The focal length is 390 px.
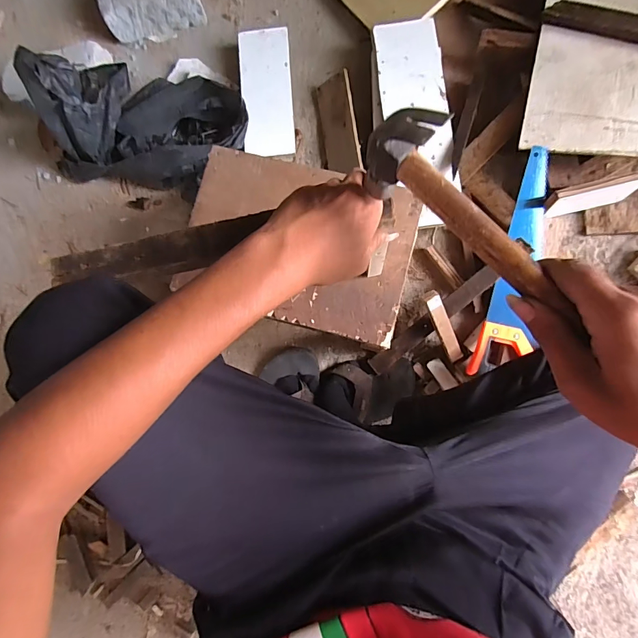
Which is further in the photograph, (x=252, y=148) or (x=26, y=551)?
(x=252, y=148)

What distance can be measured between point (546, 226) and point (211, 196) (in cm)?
56.5

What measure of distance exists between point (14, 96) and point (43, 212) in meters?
0.25

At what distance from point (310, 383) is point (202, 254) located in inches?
15.96

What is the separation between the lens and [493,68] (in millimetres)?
742

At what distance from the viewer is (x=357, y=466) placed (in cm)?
40.0

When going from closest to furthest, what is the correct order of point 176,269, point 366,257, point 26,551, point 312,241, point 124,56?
point 26,551 → point 312,241 → point 366,257 → point 176,269 → point 124,56

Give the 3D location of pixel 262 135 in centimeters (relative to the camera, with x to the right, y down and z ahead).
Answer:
(-11.4, -37.0, 78.2)

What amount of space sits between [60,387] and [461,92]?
783mm

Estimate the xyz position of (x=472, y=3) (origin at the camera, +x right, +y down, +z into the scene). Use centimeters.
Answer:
(29.5, -60.5, 76.2)

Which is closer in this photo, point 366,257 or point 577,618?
point 366,257

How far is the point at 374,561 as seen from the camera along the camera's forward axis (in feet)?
1.22

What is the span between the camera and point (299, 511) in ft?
1.24

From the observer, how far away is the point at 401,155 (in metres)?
0.25

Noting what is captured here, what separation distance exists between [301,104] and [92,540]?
0.97 meters

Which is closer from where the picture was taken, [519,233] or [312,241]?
[312,241]

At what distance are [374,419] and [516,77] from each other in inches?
26.93

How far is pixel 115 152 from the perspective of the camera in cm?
77.3

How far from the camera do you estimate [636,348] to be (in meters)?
0.20

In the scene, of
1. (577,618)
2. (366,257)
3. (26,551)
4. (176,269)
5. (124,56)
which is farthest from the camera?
(124,56)

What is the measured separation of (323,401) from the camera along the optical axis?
0.69 meters

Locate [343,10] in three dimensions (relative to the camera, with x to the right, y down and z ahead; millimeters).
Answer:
(50, -638, 814)

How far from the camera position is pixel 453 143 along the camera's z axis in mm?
707
